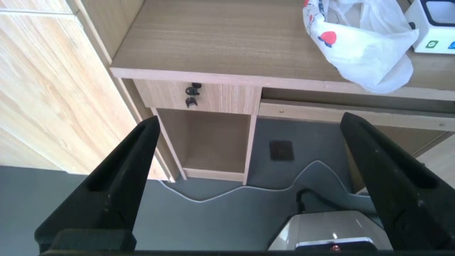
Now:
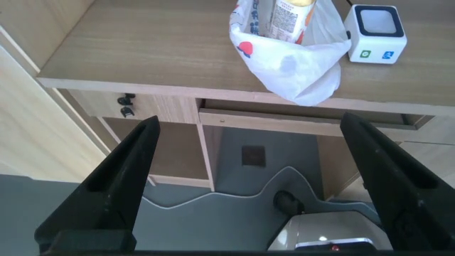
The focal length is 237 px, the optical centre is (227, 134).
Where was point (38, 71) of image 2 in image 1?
[110, 61]
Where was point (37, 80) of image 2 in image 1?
[109, 70]
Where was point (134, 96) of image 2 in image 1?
[200, 86]
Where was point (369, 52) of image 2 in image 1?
[436, 42]
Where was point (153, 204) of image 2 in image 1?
[186, 198]
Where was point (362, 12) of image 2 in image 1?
[427, 3]
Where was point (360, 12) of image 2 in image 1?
[425, 3]
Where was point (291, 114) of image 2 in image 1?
[350, 104]
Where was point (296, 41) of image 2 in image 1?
hidden
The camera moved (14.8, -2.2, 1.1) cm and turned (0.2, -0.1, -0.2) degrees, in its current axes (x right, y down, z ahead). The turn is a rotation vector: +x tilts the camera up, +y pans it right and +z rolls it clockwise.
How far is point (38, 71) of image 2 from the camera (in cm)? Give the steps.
In image 1: (110, 61)
Lens distortion: small
Without the rotation = (110, 61) rotated by (-0.2, 0.1, 0.2) degrees = (111, 62)
Disparity in x = 111 - 38 = 73 px
Pixels from centre = 111 - 227 = -116 px
Depth = (focal length * move right - pixels from centre * move ahead) / disparity = (237 * 14.8 - (-116) * 1.1) / 73 = (3507.6 - (-127.6)) / 73 = 3635.2 / 73 = 49.8 cm
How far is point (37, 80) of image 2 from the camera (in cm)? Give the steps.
In image 1: (109, 70)
Lens distortion: small
Without the rotation = (109, 70) rotated by (-0.2, 0.1, 0.2) degrees = (110, 71)
Disparity in x = 110 - 37 = 73 px
Pixels from centre = 110 - 227 = -117 px
Depth = (focal length * move right - pixels from centre * move ahead) / disparity = (237 * 14.8 - (-117) * 1.1) / 73 = (3507.6 - (-128.7)) / 73 = 3636.3 / 73 = 49.8 cm
